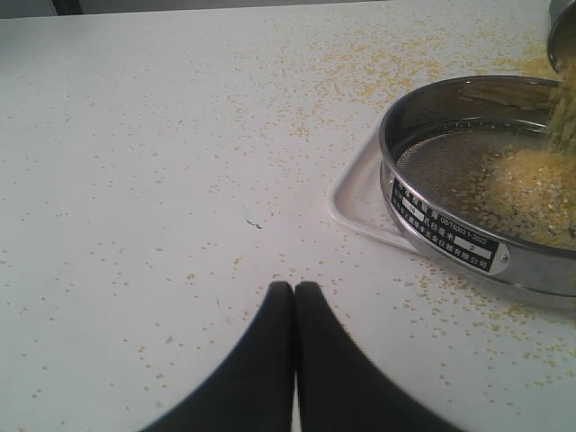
<question>What distance separates the sieve @ (540, 274) from the camera, in m? Format: JSON</question>
<answer>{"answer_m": 0.236}</answer>
<question>Give a pixel on a white tray, and its distance along the optical axis in m. Format: JSON</question>
<answer>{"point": [353, 202], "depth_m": 0.339}</answer>
<question>Point to the table, then give the depth in m. Format: JSON</question>
<answer>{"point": [136, 180], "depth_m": 0.373}</answer>
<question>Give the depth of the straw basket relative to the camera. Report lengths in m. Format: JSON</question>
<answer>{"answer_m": null}</answer>
<question>Report the depth value at the label plate. Report lengths in m. Format: JSON</question>
<answer>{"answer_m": 0.256}</answer>
